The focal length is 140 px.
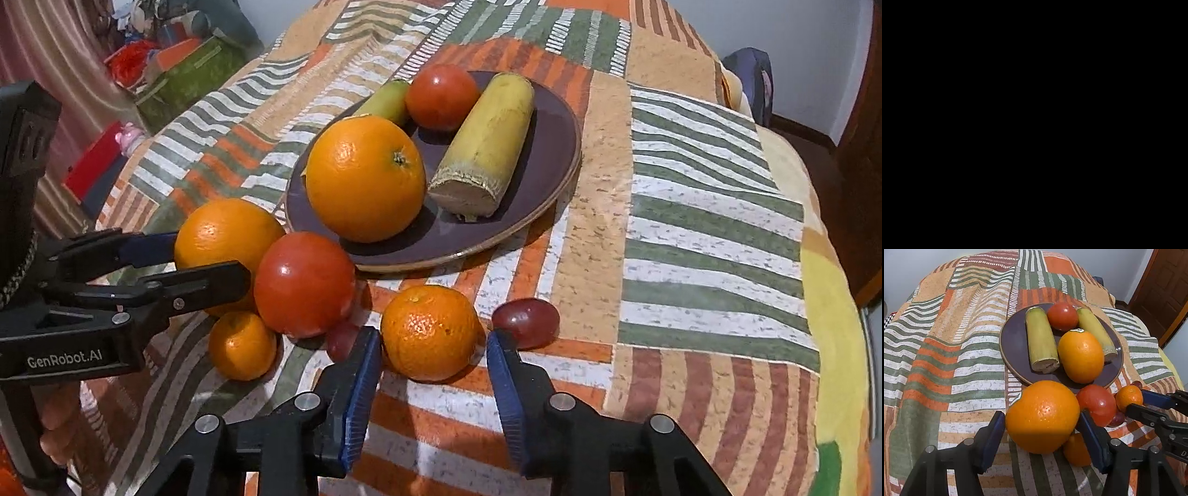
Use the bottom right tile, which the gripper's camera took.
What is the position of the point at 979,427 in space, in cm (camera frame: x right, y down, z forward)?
(-6.2, 5.8, 13.7)

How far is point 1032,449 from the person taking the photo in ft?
0.329

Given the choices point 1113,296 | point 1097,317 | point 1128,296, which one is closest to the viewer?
point 1097,317

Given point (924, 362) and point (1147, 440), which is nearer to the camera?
point (1147, 440)

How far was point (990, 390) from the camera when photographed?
0.527 ft

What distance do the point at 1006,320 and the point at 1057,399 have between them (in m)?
0.169

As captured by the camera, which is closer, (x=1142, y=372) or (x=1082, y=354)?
(x=1082, y=354)

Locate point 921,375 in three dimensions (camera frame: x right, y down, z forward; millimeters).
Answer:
(-150, 2, 142)

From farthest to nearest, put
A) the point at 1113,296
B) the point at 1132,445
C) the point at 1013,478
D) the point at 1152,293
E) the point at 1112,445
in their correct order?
1. the point at 1152,293
2. the point at 1113,296
3. the point at 1132,445
4. the point at 1013,478
5. the point at 1112,445

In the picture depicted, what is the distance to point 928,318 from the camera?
0.239 m

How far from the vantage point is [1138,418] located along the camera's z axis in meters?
0.123

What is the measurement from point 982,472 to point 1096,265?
5.879 ft

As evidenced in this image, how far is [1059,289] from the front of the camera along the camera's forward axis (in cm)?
32.6

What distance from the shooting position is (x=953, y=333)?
0.217 meters

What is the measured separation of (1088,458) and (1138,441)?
3.34 inches

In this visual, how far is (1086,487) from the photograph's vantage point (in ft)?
0.315

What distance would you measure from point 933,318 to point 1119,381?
378 millimetres

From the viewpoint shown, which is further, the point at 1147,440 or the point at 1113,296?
the point at 1113,296

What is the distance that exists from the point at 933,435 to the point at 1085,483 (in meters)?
0.167

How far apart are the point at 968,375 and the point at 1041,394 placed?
0.376 feet

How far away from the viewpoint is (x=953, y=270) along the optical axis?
29.3cm

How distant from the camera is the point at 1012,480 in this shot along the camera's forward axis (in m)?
0.103

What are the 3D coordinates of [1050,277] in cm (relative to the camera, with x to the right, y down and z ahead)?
(3.8, -27.9, 35.5)
